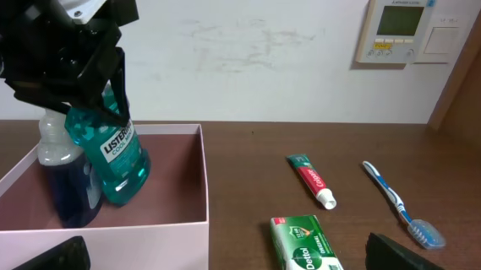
1. Which side of the toothpaste tube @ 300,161 do I put my fingers on to slide it farther from the gripper, right or left, in the camera view?
left
2. If the picture were rotated 270 degrees clockwise, would the mouthwash bottle @ 108,142 appear above or below the toothpaste tube?
below
3. To slide the mouthwash bottle @ 108,142 away from the centre of the photo, which side of it should I push, left or right?
right
4. Assuming identical actual sizes, which would cover fewer pixels: the toothpaste tube or the mouthwash bottle @ 108,142?
the toothpaste tube
5. To make 'the mouthwash bottle @ 108,142 is ___ the camera than the toothpaste tube' false, which would you put in the blank, closer to or farther from?
farther from
